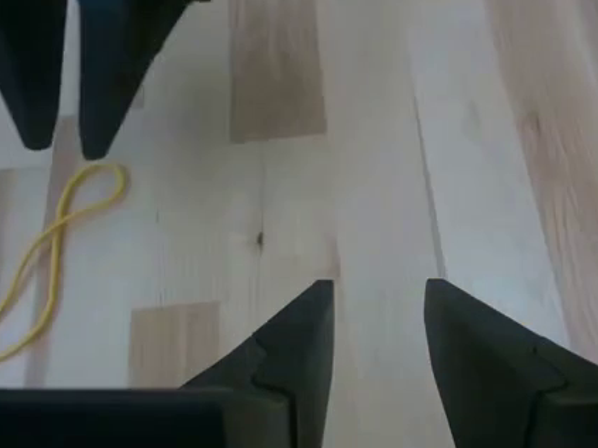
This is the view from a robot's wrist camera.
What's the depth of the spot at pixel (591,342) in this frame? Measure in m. Approximately 0.171 m
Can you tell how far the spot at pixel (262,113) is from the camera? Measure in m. Approximately 0.225 m
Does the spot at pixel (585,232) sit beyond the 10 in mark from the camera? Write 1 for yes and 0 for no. 0
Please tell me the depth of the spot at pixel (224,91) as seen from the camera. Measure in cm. Approximately 23.2 cm
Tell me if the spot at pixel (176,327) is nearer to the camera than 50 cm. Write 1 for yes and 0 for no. 1
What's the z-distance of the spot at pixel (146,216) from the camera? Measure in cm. Approximately 21.5 cm
